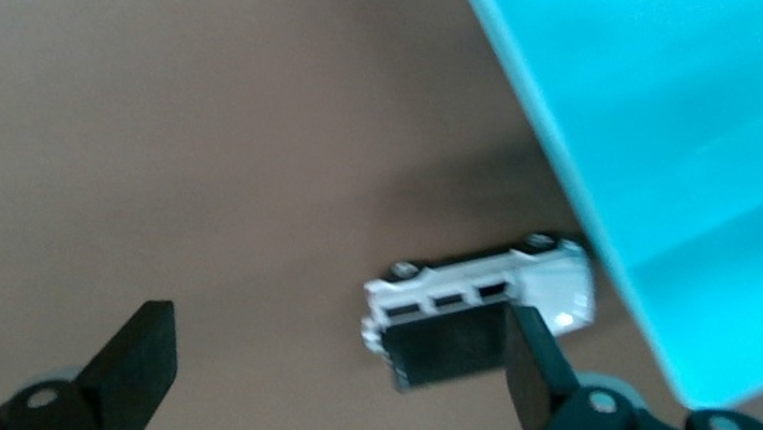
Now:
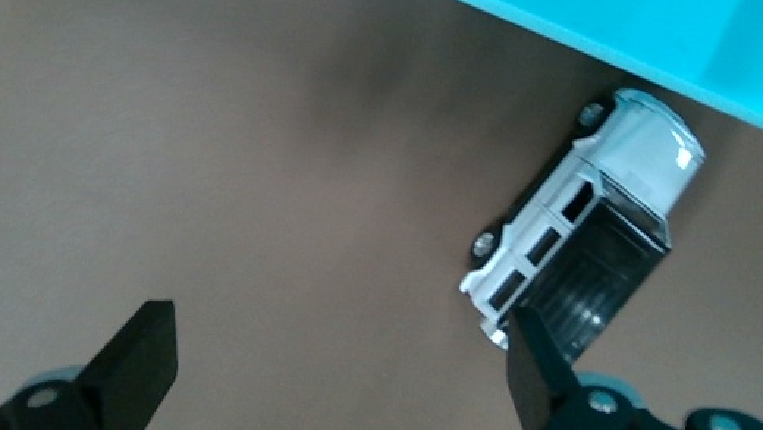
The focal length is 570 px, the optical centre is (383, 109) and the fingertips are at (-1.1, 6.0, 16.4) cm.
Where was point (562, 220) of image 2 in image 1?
[472, 293]
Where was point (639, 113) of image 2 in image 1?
[570, 264]
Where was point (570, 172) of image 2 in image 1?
[498, 267]
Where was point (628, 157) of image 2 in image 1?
[542, 286]
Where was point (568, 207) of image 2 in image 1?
[481, 288]
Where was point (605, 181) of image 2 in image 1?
[518, 289]
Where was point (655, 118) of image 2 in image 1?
[578, 274]
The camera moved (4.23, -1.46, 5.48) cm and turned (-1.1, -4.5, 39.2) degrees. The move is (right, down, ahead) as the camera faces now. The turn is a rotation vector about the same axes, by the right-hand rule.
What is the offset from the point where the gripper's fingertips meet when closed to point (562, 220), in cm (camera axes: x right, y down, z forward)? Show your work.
In image 1: (472, 293)
Lens distortion: small
Corrected for the turn = (472, 293) rotated by (1.1, 4.5, -39.2) degrees = (610, 172)
Shift in x = 610 − 562 = 48 px
Pixels from centre = 610 − 383 = 227 px
Depth = (focal length × move right − pixels from centre × move ahead) ÷ shift = (570 × 4.23 − 227 × 5.48) ÷ 48 = (2411.1 − 1243.96) ÷ 48 = 1167.14 ÷ 48 = 24.3 cm
Right of the camera = (x − centre x) × depth ÷ focal length = (562 − 383) × 24.3 ÷ 570 = 7.6 cm
Down from the camera = (y − centre y) × depth ÷ focal length = (220 − 109) × 24.3 ÷ 570 = 4.7 cm
From the fingertips = (right, down, depth) − fingertips = (7.6, 4.7, 24.3) − (-1.1, 6.0, 16.4) = (8.7, -1.3, 7.9) cm
Between the fingers? no
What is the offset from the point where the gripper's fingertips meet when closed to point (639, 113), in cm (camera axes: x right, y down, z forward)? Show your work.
In image 1: (570, 264)
Lens distortion: small
Corrected for the turn = (570, 264) rotated by (1.1, 4.5, -39.2) degrees = (672, 86)
Shift in x = 672 − 639 = 33 px
Pixels from centre = 672 − 383 = 289 px
Depth = (focal length × move right − pixels from centre × move ahead) ÷ shift = (570 × 4.23 − 289 × 5.48) ÷ 33 = (2411.1 − 1583.72) ÷ 33 = 827.38 ÷ 33 = 25.1 cm
Right of the camera = (x − centre x) × depth ÷ focal length = (639 − 383) × 25.1 ÷ 570 = 11.3 cm
Down from the camera = (y − centre y) × depth ÷ focal length = (113 − 109) × 25.1 ÷ 570 = 0.2 cm
From the fingertips = (right, down, depth) − fingertips = (11.3, 0.2, 25.1) − (-1.1, 6.0, 16.4) = (12.4, -5.8, 8.7) cm
Between the fingers? no
